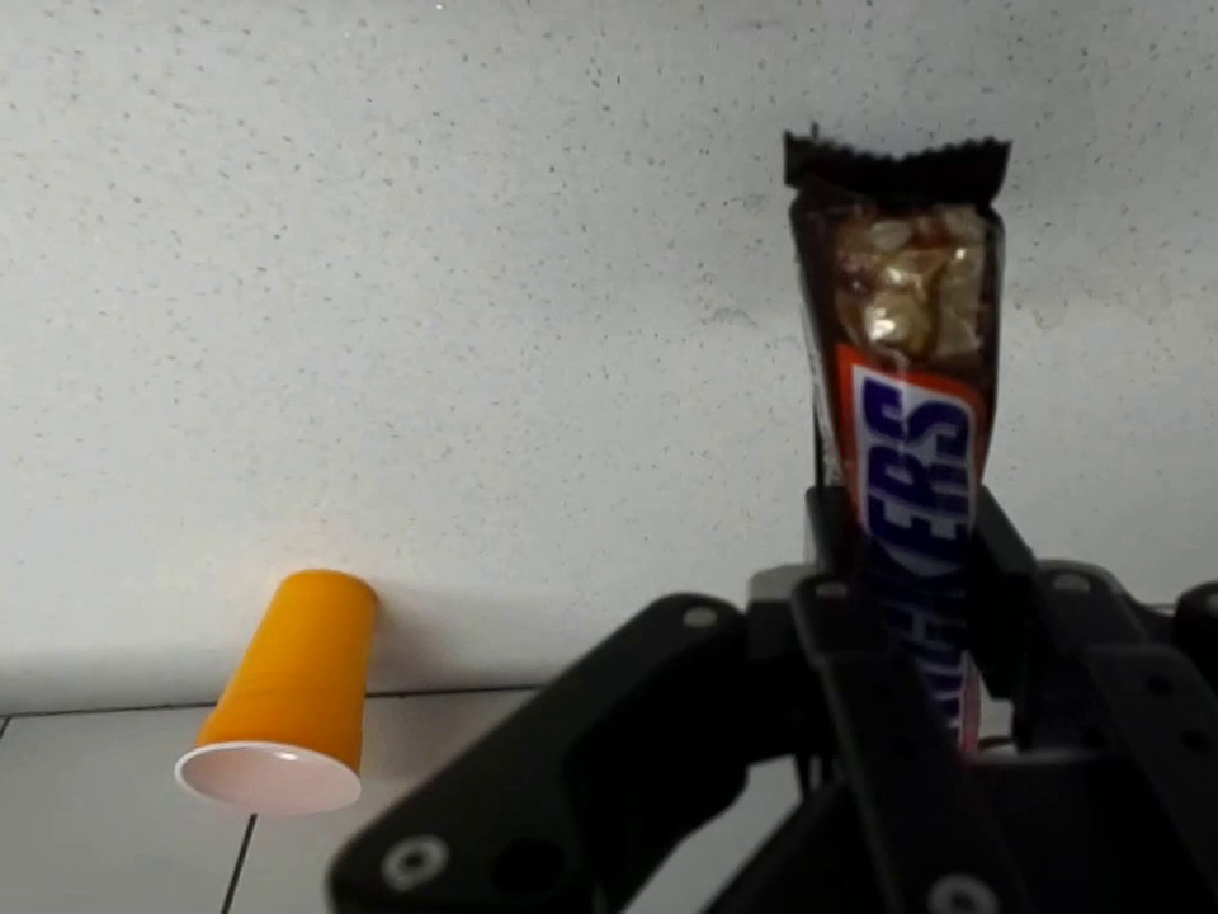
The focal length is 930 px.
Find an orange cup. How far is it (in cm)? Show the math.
Pixel: (298, 673)
Endpoints: (264, 814), (286, 578)
Size in the image = √((286 − 264)² + (814 − 578)²) = 237 px
Actual size ≈ 13.2 cm
Depth = focal length × actual size ÷ size in the image = 930 × 13.2 ÷ 237 = 51.8 cm
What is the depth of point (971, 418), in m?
0.141
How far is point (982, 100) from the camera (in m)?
0.350
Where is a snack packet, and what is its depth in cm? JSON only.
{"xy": [917, 437], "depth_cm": 14.1}
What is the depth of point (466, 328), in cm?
42.3
